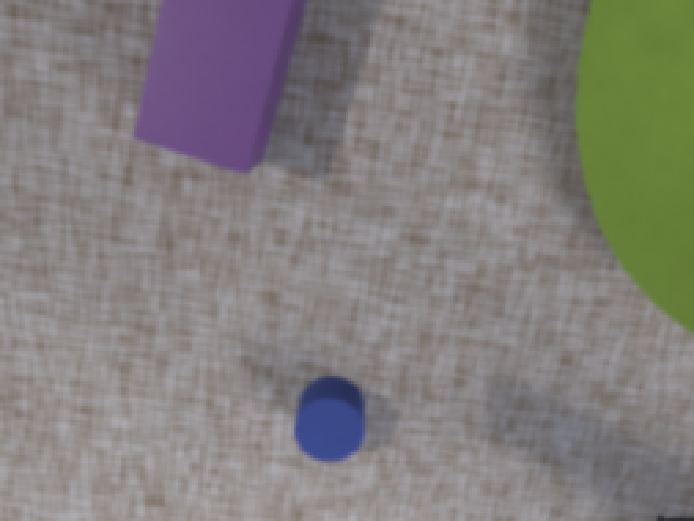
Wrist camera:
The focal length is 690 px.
the block at pixel (231, 9) distance from viewpoint: 21 centimetres
direct distance pixel (303, 163)–the cylinder at pixel (330, 420): 10 centimetres
depth at pixel (122, 248): 28 centimetres
true distance pixel (615, 492) to the block at pixel (231, 9): 25 centimetres
spatial distance pixel (122, 248) to pixel (651, 396): 23 centimetres
the cylinder at pixel (330, 420) z distance from camera: 27 centimetres
Distance (pixel (613, 20), pixel (281, 209)): 13 centimetres
